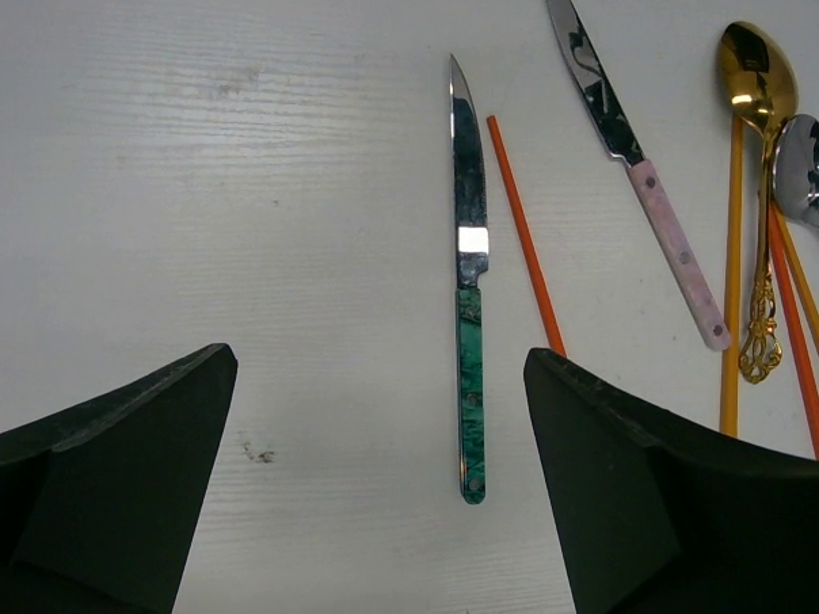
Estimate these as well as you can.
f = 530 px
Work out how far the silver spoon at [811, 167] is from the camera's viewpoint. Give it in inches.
Roughly 10.8 inches

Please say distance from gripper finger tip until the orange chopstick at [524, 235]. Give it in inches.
Roughly 6.2 inches

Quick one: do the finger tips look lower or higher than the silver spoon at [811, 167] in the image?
Lower

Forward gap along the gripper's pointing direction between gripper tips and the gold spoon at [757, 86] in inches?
Roughly 7.3 inches

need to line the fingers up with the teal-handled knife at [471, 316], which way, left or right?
Right

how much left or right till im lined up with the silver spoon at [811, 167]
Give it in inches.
8.7 inches right

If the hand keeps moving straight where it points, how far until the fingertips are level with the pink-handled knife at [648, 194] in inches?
Roughly 5.6 inches

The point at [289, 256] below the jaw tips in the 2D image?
No

